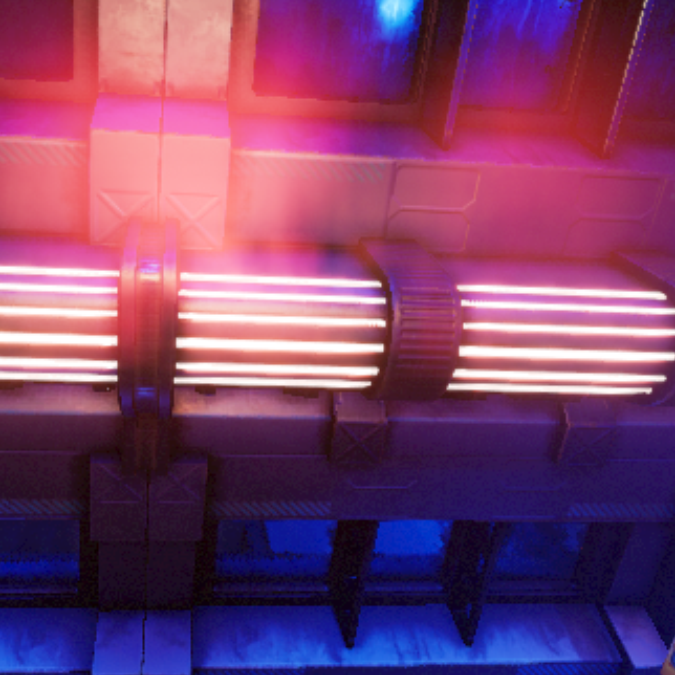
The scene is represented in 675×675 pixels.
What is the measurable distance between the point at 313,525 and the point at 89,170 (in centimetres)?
416

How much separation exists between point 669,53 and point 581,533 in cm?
461

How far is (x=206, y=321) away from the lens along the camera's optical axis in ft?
12.3

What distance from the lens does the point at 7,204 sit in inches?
156

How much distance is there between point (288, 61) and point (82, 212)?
183 cm

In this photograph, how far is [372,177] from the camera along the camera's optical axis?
4.45 metres

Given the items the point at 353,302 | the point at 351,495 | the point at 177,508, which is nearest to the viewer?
the point at 353,302

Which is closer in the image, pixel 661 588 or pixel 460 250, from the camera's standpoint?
pixel 460 250

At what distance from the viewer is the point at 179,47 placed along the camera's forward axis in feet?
13.6

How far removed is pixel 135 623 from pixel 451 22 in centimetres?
572

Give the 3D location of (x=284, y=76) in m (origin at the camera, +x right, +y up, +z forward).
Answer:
(-0.40, 1.90, 4.69)

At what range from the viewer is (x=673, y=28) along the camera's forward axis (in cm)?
519

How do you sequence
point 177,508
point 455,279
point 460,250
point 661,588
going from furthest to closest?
point 661,588 > point 177,508 > point 460,250 > point 455,279

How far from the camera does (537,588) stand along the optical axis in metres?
7.54

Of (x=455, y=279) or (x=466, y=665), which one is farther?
(x=466, y=665)

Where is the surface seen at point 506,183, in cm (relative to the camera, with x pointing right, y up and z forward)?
(111, 106, 469)

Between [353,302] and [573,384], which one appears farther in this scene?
[573,384]

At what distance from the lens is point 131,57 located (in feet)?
13.5

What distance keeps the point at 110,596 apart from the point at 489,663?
3.61m

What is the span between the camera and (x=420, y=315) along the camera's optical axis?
13.0 feet

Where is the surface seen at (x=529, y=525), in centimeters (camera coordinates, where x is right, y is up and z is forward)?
(182, -181, 725)

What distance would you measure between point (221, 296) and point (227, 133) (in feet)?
3.49

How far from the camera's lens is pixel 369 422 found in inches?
206
